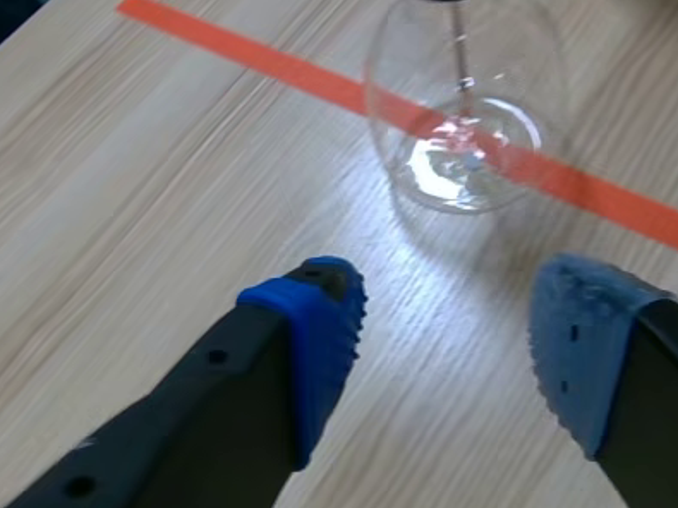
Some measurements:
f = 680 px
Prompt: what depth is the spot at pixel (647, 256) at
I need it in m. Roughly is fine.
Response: Approximately 0.30 metres

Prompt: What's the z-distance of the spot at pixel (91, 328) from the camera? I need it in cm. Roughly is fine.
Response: Approximately 36 centimetres

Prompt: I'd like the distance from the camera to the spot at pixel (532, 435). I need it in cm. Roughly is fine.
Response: Approximately 28 centimetres

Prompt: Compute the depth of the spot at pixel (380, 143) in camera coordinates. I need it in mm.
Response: Approximately 318 millimetres

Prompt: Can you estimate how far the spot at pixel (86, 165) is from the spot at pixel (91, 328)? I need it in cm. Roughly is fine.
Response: Approximately 11 centimetres

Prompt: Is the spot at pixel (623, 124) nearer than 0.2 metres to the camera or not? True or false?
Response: False

